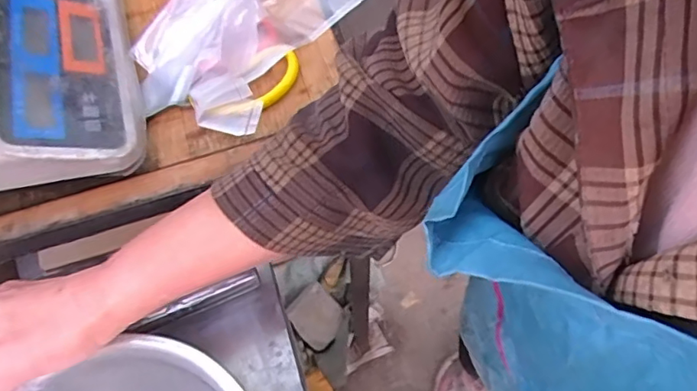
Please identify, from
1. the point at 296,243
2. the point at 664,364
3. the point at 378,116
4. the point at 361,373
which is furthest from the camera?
the point at 361,373

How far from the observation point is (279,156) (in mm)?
348

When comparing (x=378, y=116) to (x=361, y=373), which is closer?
(x=378, y=116)

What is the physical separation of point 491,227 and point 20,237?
0.354 meters

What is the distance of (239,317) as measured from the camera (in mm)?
458

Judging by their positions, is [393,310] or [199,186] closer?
[199,186]

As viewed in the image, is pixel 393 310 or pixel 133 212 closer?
pixel 133 212

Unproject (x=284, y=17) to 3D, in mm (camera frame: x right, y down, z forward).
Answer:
(-59, -165, 499)

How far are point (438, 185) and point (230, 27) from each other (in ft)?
0.709

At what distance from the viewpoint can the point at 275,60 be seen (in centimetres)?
46.8

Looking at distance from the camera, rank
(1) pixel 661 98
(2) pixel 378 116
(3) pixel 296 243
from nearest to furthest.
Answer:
1. (1) pixel 661 98
2. (2) pixel 378 116
3. (3) pixel 296 243

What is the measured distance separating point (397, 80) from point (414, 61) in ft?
0.080

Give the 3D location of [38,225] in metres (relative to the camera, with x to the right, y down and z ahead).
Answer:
(-0.233, 0.022, 0.421)

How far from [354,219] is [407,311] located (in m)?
0.892

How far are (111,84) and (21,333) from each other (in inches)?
7.87

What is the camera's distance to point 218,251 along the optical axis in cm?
34.9

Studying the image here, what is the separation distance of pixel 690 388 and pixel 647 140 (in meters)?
0.087

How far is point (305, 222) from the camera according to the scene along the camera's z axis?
0.348m

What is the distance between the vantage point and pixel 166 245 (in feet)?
1.138

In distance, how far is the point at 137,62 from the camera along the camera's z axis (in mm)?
464

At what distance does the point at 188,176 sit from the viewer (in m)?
0.429

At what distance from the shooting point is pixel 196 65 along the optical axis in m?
0.430

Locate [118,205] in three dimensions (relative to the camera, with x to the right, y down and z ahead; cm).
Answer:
(-17.6, 0.7, 42.6)
